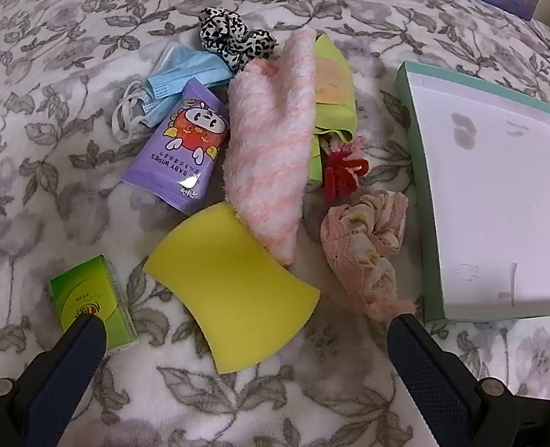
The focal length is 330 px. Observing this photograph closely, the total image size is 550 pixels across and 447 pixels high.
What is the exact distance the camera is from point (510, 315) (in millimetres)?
223

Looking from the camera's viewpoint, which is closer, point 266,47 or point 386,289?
point 386,289

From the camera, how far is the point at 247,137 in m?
0.212

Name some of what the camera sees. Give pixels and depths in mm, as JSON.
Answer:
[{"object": "black-and-white scrunchie", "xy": [233, 36], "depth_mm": 254}, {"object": "yellow sponge", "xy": [233, 291], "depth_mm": 194}, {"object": "pink scrunchie", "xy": [366, 247], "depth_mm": 201}, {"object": "shallow teal-rimmed tray", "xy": [512, 312], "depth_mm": 224}, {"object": "green tissue pack", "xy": [89, 302], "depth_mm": 192}, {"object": "fluffy pink-and-white sock", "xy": [273, 142], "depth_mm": 206}]

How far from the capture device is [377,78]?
0.999 feet

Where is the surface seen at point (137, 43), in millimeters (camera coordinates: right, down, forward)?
(-152, -207, 317)

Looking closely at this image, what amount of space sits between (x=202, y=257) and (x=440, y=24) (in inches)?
16.78

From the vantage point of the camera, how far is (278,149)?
0.206 m

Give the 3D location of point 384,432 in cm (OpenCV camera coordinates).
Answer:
(8.0, 14.5, 19.1)

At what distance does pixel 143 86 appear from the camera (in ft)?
0.853

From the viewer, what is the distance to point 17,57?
0.317m

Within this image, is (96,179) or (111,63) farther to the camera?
(111,63)

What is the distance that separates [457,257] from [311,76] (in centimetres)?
17.8

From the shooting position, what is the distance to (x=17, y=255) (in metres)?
0.223

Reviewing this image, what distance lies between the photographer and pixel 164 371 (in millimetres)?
202

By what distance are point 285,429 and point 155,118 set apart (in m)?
0.262

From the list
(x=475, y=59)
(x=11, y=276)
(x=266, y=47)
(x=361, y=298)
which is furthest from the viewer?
(x=475, y=59)

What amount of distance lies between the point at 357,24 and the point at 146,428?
44.9 cm
